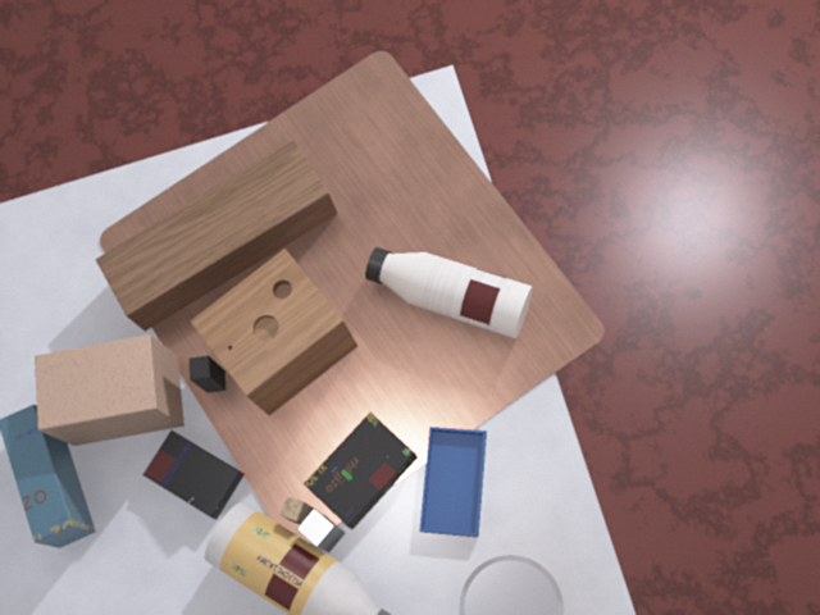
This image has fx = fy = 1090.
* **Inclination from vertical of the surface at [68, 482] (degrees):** 0
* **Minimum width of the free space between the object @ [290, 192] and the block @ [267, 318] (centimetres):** 4
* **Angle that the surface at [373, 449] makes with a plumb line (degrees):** 90
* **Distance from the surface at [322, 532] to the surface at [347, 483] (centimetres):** 5
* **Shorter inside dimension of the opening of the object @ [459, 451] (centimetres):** 4
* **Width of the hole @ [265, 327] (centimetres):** 2
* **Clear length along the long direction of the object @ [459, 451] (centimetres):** 8
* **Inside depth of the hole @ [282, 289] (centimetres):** 1
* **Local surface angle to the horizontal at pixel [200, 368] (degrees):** 0
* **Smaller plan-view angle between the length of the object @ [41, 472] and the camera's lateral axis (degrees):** 67
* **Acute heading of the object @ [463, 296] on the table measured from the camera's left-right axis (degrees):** 21
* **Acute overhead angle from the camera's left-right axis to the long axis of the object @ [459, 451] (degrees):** 84
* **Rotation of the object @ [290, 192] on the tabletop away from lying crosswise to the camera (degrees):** 32
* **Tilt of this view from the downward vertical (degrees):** 18
